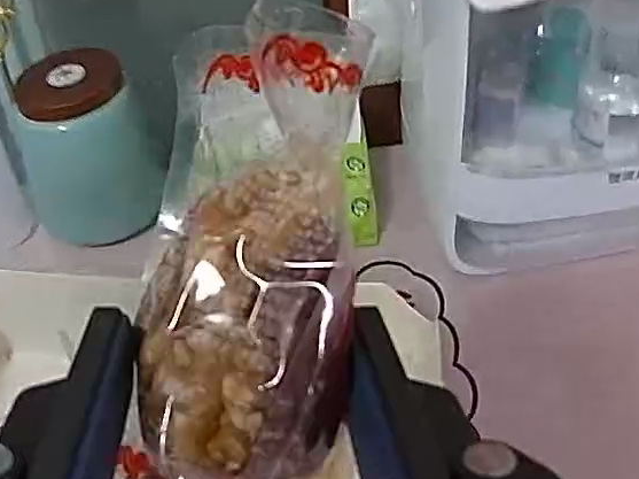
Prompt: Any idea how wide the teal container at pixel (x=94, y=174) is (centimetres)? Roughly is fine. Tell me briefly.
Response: It's about 10 cm across.

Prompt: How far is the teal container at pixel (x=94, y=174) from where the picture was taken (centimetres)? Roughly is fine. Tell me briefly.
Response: Maybe 53 cm.

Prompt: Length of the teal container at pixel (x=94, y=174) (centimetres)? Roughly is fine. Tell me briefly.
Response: It measures roughly 16 cm.

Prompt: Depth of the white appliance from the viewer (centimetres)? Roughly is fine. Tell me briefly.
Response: Its depth is about 41 cm.

